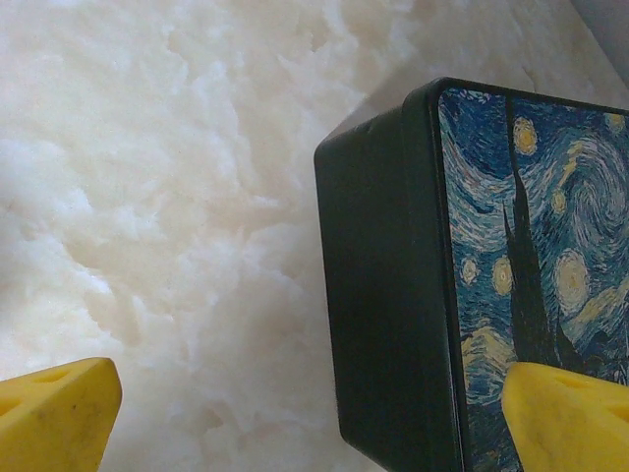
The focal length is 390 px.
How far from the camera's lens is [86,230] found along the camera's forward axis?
6.23 inches

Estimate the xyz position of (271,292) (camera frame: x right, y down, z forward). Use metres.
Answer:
(-0.019, 0.027, 0.199)

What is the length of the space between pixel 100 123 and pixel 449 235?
0.150 meters

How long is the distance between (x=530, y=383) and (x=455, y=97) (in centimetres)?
10.8

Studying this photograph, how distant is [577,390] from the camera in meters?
0.075

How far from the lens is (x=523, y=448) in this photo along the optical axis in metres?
0.087

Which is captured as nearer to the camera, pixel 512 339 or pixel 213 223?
pixel 512 339

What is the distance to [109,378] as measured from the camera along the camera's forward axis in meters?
0.091

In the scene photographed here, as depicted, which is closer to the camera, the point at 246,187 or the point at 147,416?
the point at 147,416

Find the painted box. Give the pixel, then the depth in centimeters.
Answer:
(511, 256), 16.1 centimeters

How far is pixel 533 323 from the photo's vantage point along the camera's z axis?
0.167 m

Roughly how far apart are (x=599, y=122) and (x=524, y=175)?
0.078m

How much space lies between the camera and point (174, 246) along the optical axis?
176 millimetres

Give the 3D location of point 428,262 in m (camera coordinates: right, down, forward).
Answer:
(0.045, 0.008, 0.144)

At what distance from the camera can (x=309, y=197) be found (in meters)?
0.212

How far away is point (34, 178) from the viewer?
0.150 m

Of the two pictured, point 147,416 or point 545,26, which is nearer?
point 147,416

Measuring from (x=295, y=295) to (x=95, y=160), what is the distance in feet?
0.370
